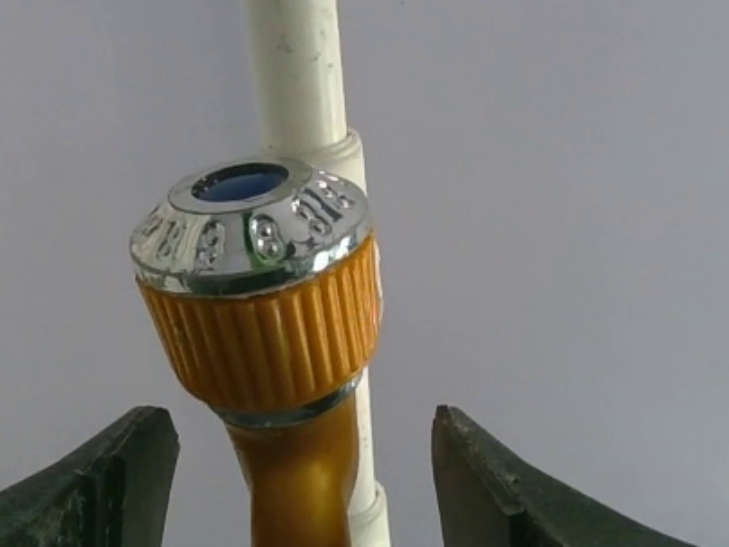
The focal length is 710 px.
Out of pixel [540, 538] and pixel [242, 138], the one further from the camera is pixel [242, 138].
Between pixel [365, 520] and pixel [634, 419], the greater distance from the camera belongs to pixel [634, 419].
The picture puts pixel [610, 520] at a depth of 8.5 cm.
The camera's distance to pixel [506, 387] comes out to 64.3 cm.
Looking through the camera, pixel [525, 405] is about 64.8 cm away.
